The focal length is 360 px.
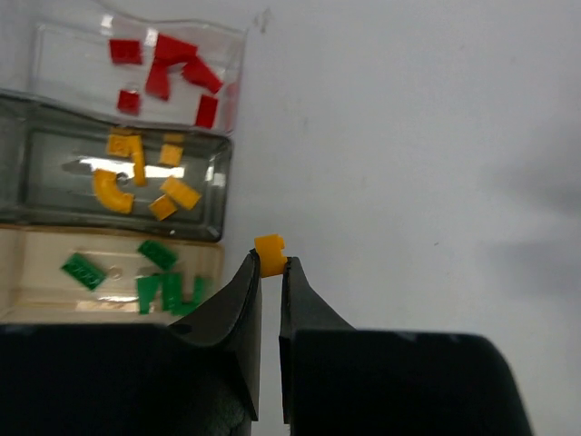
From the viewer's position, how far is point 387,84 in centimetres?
38.5

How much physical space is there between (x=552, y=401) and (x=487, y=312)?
7.82 inches

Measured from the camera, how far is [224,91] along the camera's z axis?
1.078ft

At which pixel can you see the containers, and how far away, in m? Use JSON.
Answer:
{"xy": [54, 186], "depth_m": 0.287}

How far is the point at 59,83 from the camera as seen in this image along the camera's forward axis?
0.931ft

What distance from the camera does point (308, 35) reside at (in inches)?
13.86

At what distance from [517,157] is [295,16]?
0.333 m

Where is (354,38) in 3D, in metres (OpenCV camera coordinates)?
(0.068, -0.190, 0.369)

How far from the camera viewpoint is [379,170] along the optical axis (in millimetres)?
389

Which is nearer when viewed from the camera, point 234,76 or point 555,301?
point 234,76

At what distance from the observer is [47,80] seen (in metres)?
0.281

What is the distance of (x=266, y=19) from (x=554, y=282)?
1.672ft

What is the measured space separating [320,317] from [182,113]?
10.99 inches

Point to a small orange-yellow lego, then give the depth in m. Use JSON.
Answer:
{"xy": [270, 253], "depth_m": 0.138}

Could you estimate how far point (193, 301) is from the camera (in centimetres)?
32.6

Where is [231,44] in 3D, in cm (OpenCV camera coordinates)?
(-5.4, -16.3, 32.8)

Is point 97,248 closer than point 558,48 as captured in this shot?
Yes

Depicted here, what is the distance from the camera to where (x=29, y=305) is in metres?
0.285

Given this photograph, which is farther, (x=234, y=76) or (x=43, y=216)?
(x=234, y=76)
